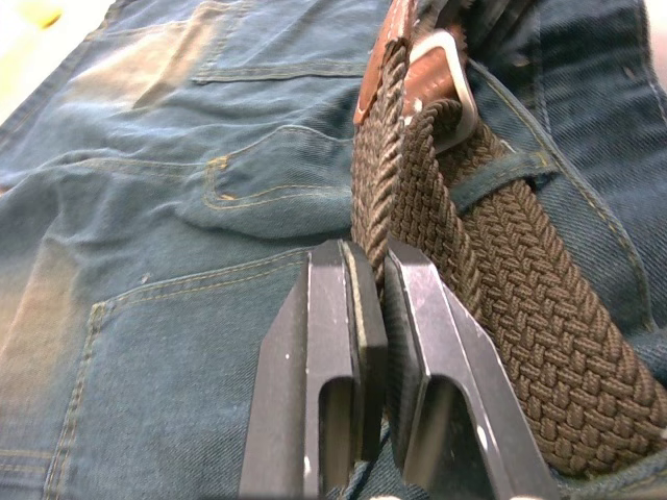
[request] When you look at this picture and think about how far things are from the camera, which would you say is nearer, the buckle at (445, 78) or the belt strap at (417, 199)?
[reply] the belt strap
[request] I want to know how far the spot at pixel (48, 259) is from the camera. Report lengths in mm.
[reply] 295 mm
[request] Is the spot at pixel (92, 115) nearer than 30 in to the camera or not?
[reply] yes
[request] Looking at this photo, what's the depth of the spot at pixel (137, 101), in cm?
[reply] 34.3 cm
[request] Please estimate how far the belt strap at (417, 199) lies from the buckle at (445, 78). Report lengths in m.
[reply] 0.054 m
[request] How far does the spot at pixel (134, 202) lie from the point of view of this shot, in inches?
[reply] 10.6 in
